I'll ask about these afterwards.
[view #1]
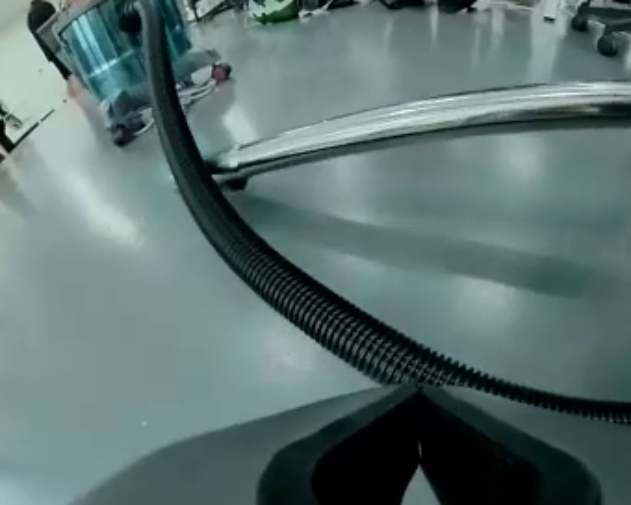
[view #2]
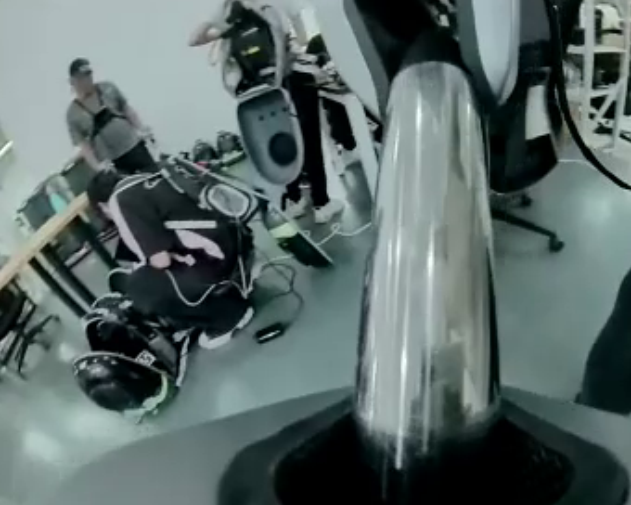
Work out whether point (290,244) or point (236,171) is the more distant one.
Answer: Point (236,171)
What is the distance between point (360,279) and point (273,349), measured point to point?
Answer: 48.4 cm
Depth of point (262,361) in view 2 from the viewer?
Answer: 116.0 cm
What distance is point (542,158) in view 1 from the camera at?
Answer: 26.1 cm
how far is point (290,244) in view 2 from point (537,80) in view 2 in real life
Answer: 121.7 cm
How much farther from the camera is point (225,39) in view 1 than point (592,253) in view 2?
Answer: 53.8 cm
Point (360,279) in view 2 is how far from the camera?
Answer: 127.7 cm
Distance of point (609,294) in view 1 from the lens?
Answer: 15.1 cm
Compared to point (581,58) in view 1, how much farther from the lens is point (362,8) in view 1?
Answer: 74.0 cm
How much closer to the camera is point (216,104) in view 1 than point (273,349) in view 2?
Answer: 53.6 cm
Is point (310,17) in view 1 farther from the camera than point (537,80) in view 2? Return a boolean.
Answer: True
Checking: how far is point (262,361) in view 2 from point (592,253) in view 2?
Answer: 148.3 cm
